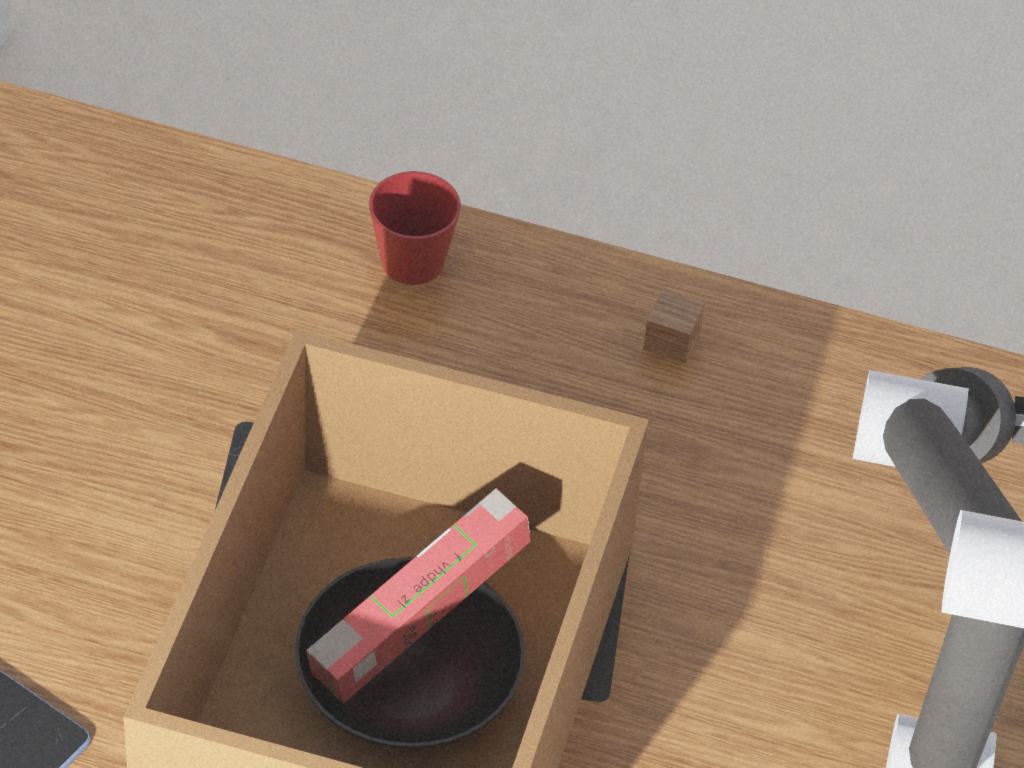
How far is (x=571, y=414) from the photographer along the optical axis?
8.579 feet

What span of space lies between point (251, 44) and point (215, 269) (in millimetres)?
1340

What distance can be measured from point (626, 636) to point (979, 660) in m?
0.510

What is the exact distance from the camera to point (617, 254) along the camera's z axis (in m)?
2.955

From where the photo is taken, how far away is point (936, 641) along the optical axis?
2696 mm

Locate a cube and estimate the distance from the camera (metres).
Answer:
(673, 326), 2.849 metres

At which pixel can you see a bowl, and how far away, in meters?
(425, 676), 2.638 meters

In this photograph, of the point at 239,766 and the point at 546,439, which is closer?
the point at 239,766

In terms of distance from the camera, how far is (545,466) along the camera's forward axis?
267.5cm

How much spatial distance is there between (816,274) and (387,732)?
60.77 inches

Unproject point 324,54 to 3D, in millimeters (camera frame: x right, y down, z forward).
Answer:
(-244, -428, 4208)

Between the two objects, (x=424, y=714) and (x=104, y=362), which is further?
(x=104, y=362)

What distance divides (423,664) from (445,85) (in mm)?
1656

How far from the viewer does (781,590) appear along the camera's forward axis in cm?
272.1

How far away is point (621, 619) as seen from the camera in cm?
269.4

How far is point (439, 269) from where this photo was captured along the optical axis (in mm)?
2918

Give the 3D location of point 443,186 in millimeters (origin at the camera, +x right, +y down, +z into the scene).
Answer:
(-61, -177, 2900)

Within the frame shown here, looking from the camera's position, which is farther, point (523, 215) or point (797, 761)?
point (523, 215)

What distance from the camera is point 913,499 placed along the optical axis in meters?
2.790
